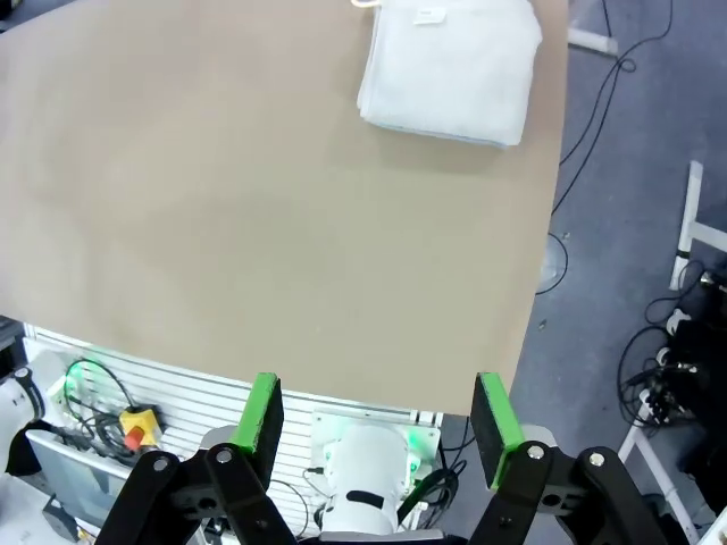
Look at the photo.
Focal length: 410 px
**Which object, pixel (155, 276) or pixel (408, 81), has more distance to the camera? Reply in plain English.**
Between pixel (155, 276) and pixel (408, 81), the object deeper in the scene is pixel (155, 276).

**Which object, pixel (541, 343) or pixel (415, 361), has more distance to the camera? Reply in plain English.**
Between pixel (541, 343) and pixel (415, 361), the object deeper in the scene is pixel (541, 343).

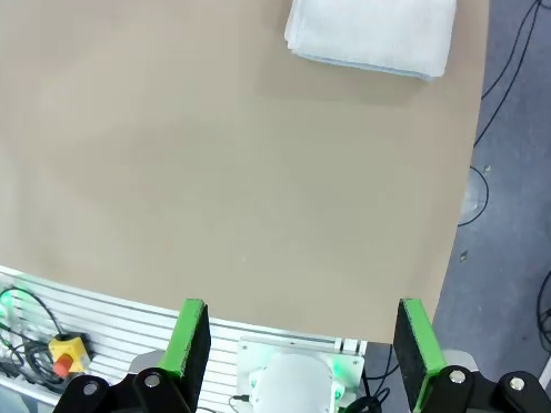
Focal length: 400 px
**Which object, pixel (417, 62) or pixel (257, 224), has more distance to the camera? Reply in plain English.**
Between pixel (417, 62) and pixel (257, 224), the object deeper in the scene is pixel (257, 224).

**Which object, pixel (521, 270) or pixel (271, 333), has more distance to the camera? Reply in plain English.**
Between pixel (521, 270) and pixel (271, 333), the object deeper in the scene is pixel (521, 270).

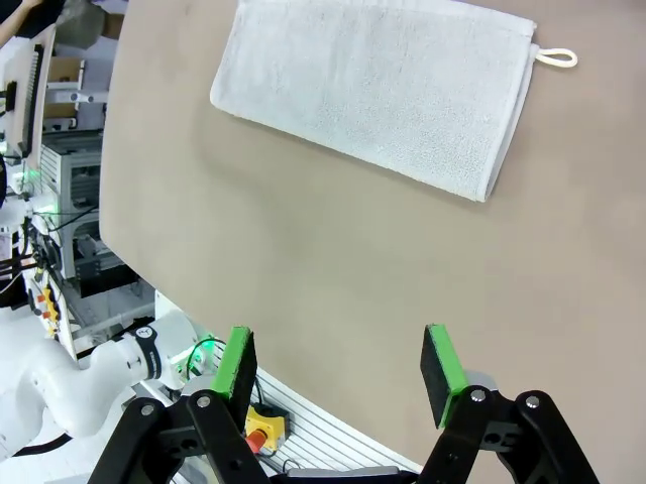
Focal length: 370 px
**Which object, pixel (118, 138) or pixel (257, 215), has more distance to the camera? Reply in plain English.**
Between pixel (118, 138) and pixel (257, 215), the object deeper in the scene is pixel (118, 138).

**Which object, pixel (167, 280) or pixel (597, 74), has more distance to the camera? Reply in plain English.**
Between pixel (167, 280) and pixel (597, 74), the object deeper in the scene is pixel (167, 280).

